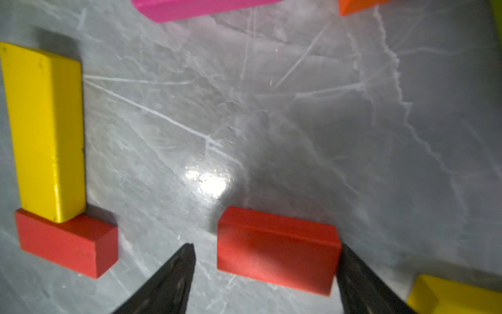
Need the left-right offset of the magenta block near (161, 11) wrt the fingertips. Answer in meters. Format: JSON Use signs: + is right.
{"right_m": -0.041}
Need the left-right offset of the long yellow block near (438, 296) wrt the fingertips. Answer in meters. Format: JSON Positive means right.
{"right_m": 0.083}
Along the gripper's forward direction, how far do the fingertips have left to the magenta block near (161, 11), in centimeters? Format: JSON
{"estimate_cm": 2.9}
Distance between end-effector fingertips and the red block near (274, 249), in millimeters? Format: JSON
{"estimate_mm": 14}
